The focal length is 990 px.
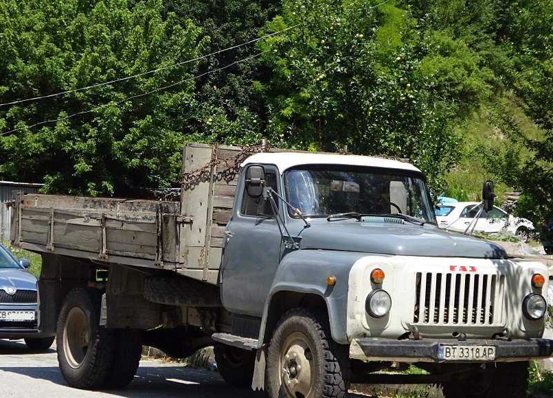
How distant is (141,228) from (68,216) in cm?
160

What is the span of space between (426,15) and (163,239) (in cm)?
1263

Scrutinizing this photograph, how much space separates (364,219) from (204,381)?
13.4ft

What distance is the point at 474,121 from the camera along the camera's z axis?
50.3 metres

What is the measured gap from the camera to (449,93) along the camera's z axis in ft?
156

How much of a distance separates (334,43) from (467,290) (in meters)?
9.63

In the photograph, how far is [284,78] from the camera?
37.9 meters

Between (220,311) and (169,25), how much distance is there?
103 feet

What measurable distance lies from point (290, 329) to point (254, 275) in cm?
88

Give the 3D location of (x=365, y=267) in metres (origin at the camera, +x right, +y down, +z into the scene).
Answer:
(0.67, 0.52, 7.50)

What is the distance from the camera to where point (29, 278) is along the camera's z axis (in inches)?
571

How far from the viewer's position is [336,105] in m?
16.6

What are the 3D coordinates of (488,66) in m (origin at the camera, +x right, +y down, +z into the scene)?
(11.25, -7.05, 52.43)

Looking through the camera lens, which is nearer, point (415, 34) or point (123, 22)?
point (415, 34)

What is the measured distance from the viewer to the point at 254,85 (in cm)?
3957

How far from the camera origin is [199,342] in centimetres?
1068

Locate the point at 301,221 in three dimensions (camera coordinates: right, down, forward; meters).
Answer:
(0.21, 0.20, 8.62)

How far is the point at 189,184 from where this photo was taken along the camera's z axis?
9.45 meters

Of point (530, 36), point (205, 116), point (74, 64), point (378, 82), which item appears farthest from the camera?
point (74, 64)

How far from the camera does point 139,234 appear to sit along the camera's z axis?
9.61 meters

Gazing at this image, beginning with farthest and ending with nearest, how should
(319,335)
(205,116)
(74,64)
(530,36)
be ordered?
(74,64) > (205,116) > (530,36) > (319,335)

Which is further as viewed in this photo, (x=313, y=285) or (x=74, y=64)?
(x=74, y=64)
